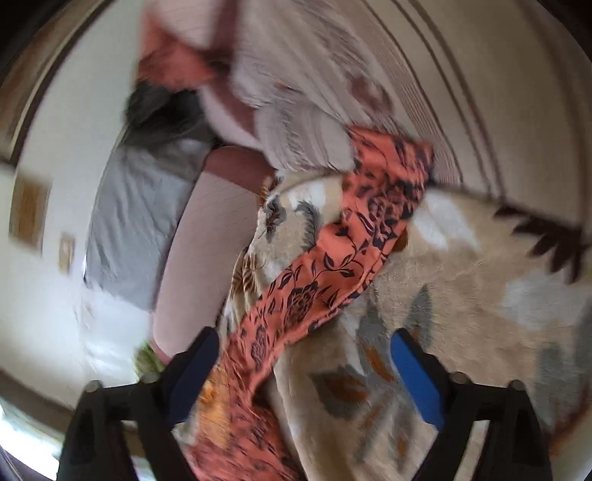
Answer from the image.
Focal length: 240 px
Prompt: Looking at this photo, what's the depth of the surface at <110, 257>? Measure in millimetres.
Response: Roughly 649 mm from the viewpoint.

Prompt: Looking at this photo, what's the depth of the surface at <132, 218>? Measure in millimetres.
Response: Roughly 647 mm from the viewpoint.

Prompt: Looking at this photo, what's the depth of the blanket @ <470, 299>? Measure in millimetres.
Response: Roughly 137 mm from the viewpoint.

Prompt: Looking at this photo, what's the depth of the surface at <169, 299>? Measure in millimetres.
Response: Roughly 671 mm from the viewpoint.

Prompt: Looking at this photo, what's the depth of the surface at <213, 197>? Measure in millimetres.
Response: Roughly 632 mm from the viewpoint.

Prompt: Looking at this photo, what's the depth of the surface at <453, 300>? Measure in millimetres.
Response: Roughly 149 mm from the viewpoint.

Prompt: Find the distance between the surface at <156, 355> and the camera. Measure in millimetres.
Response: Around 775 mm.

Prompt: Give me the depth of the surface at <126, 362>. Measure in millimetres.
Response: I'd estimate 845 mm.

